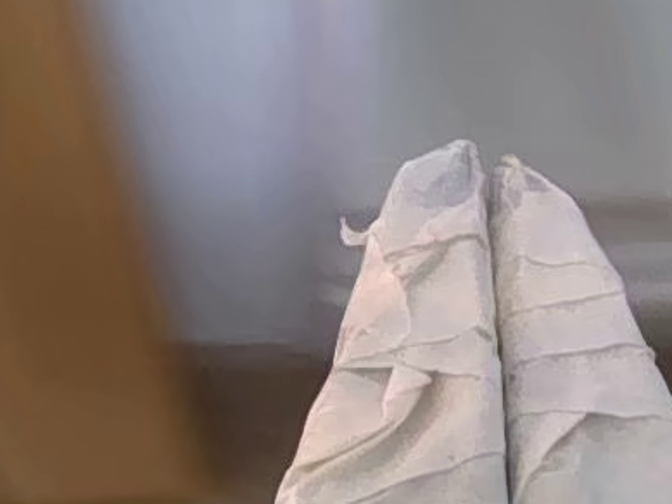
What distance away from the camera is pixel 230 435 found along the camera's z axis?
3.074 feet

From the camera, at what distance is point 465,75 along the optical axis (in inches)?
41.60

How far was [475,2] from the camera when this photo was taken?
3.612 feet

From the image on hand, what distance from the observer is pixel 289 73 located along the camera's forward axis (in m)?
0.668

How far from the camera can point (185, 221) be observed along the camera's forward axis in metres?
0.776

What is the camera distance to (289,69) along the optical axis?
0.665 m

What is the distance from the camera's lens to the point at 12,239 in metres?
0.575

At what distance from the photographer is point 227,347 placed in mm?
930
